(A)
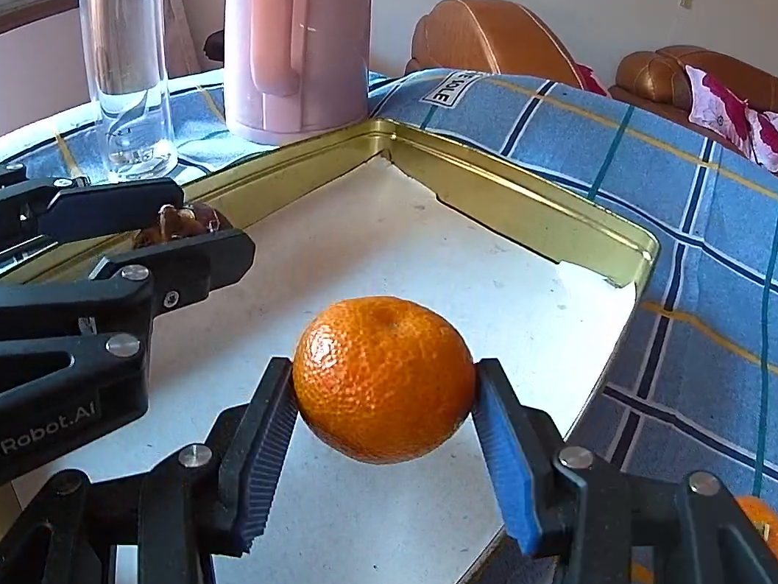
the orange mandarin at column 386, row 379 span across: 4.6 cm
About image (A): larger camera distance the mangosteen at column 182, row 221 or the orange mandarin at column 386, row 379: the mangosteen
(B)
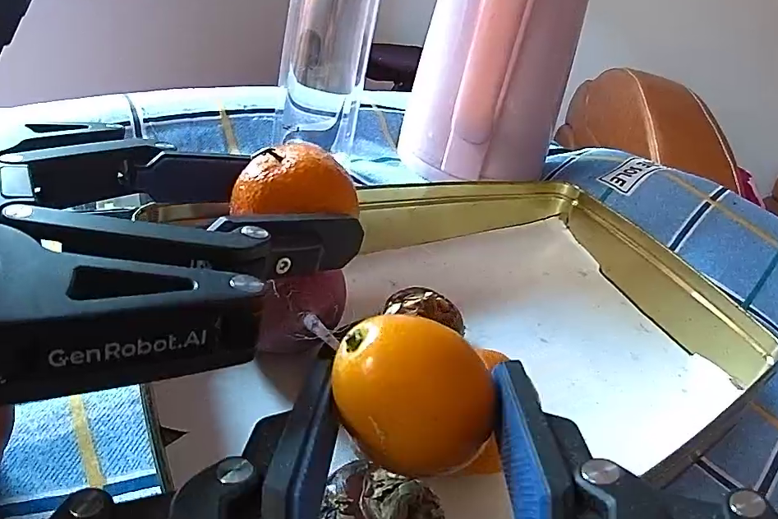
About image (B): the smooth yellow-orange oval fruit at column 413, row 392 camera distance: 9.6 cm
